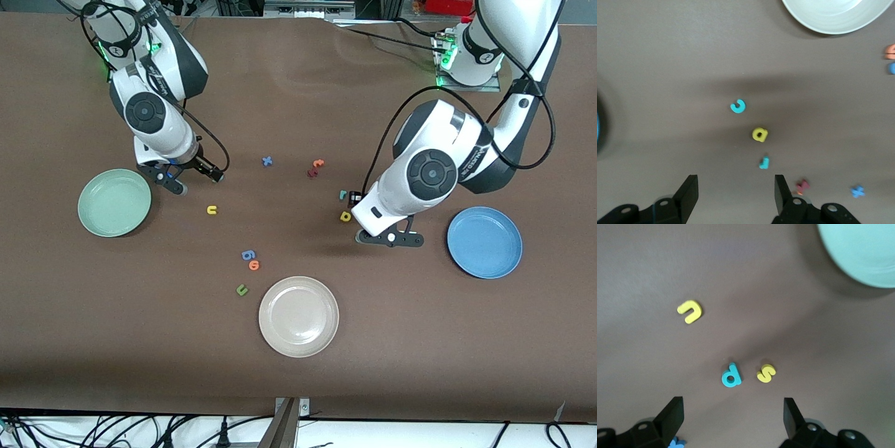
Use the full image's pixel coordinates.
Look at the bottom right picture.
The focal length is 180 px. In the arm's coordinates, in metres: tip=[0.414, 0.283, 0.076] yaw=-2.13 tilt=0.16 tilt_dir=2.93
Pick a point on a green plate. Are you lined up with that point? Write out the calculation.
Green plate: pixel (862, 252)
Where the gripper would land: (734, 365)
Error right in the picture ≈ 0.154 m
Error up in the picture ≈ 0.139 m
Picture right, in the arm's axes = (cos(yaw), sin(yaw)) = (cos(-2.13), sin(-2.13)) = (-0.531, -0.848)
Picture up, in the arm's axes = (-sin(yaw), cos(yaw)) = (0.848, -0.531)
Move = error right × picture right + error up × picture up = 0.154 × (-0.531, -0.848) + 0.139 × (0.848, -0.531) = (0.036, -0.204) m
Target = tip + move = (0.414, 0.283) + (0.036, -0.204) = (0.450, 0.079) m
Length of the move = √(0.036² + (-0.204)²) = 0.207 m
Lined up (within 0.02 m)? 0.207 ≥ 0.02, so no
